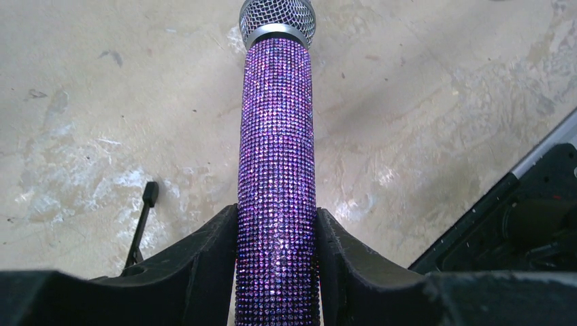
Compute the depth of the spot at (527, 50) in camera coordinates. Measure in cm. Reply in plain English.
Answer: About 32.0 cm.
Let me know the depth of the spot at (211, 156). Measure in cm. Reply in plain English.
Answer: 27.0 cm from the camera.
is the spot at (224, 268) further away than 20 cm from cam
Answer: Nope.
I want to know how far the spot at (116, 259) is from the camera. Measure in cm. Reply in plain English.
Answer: The depth is 25.7 cm.
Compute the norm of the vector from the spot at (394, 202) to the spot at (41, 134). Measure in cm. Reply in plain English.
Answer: It comes to 33.0 cm.
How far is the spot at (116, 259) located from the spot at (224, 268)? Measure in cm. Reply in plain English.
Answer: It's about 20.1 cm.
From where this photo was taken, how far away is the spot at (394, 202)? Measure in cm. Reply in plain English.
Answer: Close to 29.6 cm.
